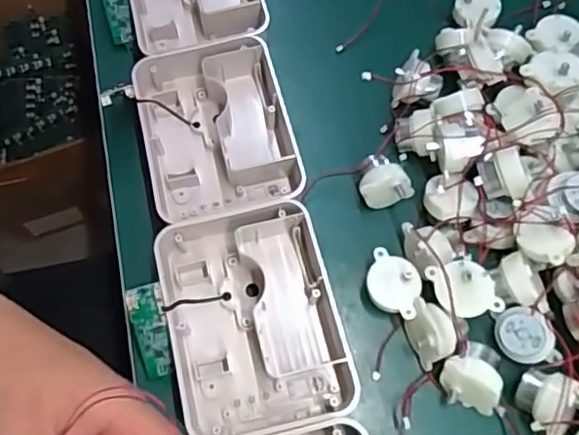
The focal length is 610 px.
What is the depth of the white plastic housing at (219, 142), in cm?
43.1
